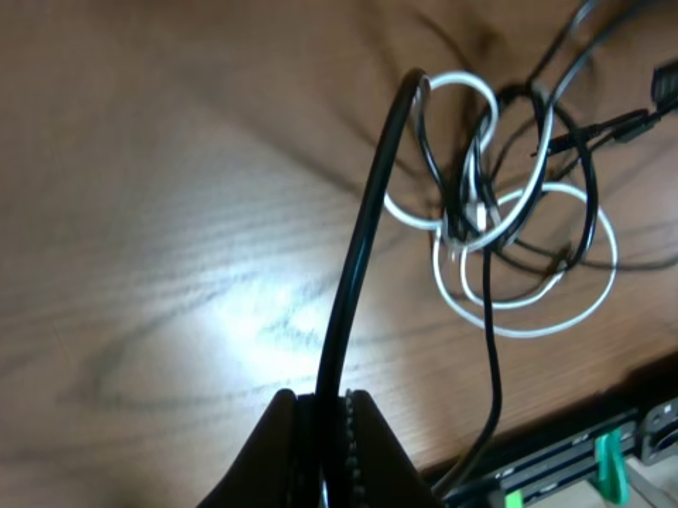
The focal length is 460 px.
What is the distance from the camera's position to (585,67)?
27.3cm

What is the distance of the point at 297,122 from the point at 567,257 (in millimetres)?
212

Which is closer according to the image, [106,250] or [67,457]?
[106,250]

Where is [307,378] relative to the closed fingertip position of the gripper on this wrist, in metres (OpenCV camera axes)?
(-0.017, 0.045, 0.195)

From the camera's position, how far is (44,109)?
0.645 feet

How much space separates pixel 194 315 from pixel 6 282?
9.1 cm

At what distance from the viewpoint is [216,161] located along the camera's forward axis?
227 mm

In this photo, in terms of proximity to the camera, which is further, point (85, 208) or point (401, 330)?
point (401, 330)

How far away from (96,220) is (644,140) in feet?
1.10

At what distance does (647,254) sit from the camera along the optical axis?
0.34 meters

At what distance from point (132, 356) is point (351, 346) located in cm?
12.9

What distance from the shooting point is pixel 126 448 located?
26.8cm

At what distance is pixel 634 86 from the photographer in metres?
0.29

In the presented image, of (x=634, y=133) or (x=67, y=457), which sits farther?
(x=634, y=133)

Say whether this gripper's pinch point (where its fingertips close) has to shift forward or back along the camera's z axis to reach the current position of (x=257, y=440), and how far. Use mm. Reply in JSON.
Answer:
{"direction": "back", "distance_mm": 25}

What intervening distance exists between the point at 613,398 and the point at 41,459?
424mm

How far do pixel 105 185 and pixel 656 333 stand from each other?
16.45 inches

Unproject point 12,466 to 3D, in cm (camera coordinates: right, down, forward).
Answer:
(-18.4, 12.0, 25.0)

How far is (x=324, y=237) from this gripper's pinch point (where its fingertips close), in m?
0.17

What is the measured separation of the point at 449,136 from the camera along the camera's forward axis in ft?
0.86

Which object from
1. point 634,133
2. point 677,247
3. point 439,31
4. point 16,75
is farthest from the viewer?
point 677,247

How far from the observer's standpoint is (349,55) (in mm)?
229

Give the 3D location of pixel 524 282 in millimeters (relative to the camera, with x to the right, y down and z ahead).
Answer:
(127, 20, 318)

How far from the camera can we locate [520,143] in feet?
0.91

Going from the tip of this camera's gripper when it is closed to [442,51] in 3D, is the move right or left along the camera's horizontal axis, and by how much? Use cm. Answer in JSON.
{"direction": "right", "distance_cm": 5.8}

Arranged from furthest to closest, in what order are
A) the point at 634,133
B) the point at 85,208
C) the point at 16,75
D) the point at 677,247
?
the point at 677,247, the point at 634,133, the point at 85,208, the point at 16,75

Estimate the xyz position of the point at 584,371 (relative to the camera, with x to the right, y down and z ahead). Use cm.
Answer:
(19.5, 9.4, 37.0)
